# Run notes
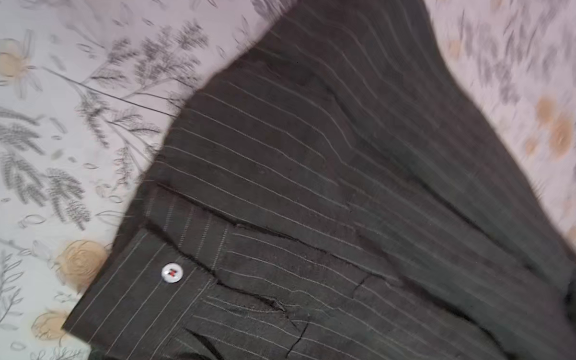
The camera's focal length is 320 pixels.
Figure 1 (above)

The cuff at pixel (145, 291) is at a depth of 7.4 inches.
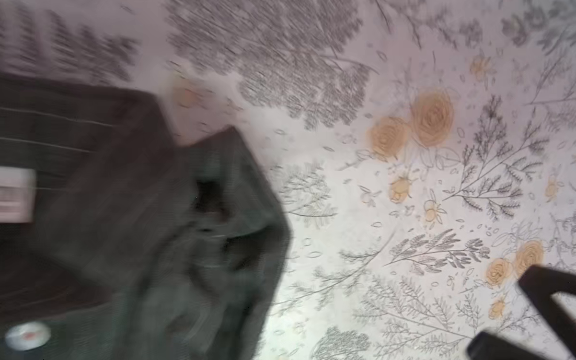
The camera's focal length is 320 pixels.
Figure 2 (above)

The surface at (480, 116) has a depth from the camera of 10.2 inches.
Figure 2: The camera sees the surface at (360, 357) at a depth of 10.0 inches.
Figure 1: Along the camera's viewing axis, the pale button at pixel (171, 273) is 7.5 inches out.
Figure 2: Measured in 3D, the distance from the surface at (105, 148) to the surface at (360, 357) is 9.2 inches.
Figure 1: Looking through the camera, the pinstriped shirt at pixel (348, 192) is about 9.1 inches away.
